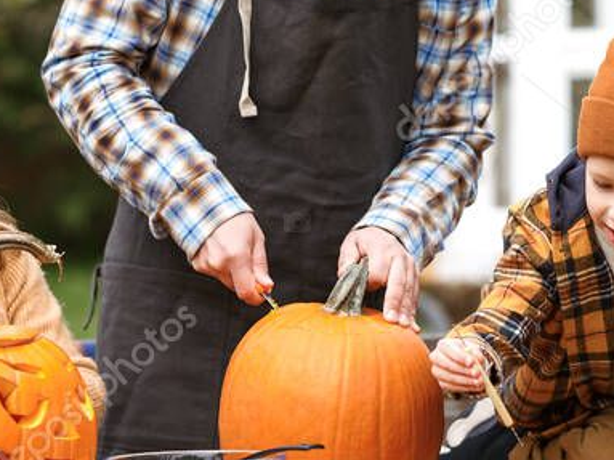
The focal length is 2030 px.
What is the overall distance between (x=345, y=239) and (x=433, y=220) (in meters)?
0.15

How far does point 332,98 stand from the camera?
3.26m

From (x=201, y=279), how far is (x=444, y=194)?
1.38ft

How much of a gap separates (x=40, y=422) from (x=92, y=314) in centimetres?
73

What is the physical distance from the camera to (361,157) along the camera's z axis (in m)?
3.30

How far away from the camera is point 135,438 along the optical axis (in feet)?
11.1

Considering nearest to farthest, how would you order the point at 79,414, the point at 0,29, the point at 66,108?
the point at 79,414, the point at 66,108, the point at 0,29

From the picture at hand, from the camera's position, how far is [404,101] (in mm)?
3353

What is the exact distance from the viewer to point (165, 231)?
3240 millimetres

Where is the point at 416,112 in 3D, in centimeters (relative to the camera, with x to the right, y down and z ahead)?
(18, -20, 339)

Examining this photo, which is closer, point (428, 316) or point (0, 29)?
point (428, 316)

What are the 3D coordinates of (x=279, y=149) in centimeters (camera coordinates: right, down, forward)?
(-4, -13, 328)

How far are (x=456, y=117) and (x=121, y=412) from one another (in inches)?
29.2

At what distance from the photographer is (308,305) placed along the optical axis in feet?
10.0

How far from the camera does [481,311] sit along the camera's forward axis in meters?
3.07

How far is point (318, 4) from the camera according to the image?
126 inches

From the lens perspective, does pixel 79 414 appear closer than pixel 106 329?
Yes

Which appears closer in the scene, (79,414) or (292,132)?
(79,414)

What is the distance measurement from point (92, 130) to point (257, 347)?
1.47 ft

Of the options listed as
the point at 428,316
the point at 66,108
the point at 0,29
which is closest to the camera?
the point at 66,108

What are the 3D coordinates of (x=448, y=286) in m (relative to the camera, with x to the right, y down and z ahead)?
(0.52, 0.21, 7.41)

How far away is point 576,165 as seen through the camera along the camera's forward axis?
10.5 feet

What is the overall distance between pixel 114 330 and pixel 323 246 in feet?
1.26
